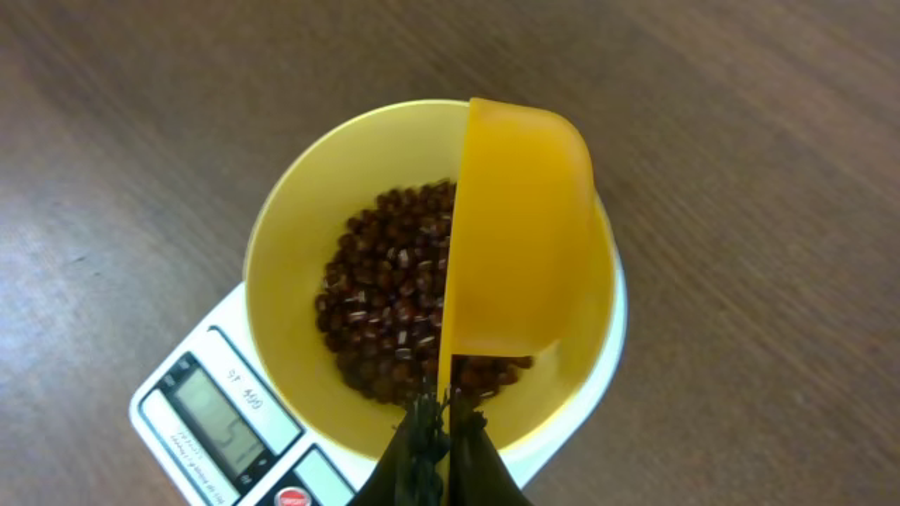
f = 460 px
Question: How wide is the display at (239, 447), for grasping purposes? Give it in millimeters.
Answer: roughly 18 mm

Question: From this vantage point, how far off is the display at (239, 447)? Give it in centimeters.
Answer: roughly 20 cm

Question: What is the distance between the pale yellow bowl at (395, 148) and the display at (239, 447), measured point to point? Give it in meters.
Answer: roughly 0.15 m

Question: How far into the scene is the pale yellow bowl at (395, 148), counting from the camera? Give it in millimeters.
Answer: roughly 175 mm

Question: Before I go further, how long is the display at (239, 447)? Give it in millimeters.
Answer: roughly 49 mm

